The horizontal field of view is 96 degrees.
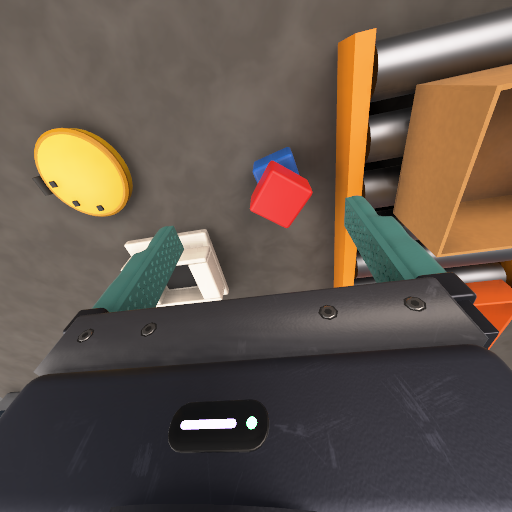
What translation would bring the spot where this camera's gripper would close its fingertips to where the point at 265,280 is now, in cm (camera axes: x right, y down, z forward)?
(1.7, 6.6, 27.4)

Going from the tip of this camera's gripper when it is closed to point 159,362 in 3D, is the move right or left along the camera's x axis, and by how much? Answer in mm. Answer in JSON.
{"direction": "left", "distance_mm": 25}

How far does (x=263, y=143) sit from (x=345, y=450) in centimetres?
30.2

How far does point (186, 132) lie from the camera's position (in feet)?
0.92

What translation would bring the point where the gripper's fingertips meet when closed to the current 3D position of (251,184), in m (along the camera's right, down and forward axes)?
(-0.007, -0.079, 0.165)

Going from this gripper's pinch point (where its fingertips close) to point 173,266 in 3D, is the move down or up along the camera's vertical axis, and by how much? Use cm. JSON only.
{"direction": "down", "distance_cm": 2.7}

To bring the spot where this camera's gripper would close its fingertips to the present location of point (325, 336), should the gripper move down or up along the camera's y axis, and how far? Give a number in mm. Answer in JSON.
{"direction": "down", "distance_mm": 39}

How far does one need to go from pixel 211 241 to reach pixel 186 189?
91mm

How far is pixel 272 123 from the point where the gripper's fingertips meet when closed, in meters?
0.18

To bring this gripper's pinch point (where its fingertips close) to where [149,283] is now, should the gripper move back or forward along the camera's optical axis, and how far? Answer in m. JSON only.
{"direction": "back", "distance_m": 0.033}

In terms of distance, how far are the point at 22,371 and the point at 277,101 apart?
98.2 cm

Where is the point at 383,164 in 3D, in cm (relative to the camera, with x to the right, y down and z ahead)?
(16.5, -11.9, 29.5)

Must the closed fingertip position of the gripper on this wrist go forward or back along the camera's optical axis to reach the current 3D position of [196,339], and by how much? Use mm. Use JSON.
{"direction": "back", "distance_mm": 92}

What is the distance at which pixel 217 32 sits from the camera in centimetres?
22.5

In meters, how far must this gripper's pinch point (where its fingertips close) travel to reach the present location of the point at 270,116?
0.18

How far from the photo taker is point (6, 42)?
0.23 meters

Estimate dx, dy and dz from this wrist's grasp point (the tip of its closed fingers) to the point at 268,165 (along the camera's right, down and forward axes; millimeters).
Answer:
(13, -79, 100)

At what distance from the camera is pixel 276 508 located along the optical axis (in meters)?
0.03

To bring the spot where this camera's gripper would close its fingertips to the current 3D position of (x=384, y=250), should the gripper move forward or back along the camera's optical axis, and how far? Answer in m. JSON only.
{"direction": "back", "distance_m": 0.058}

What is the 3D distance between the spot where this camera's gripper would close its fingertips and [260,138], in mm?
180
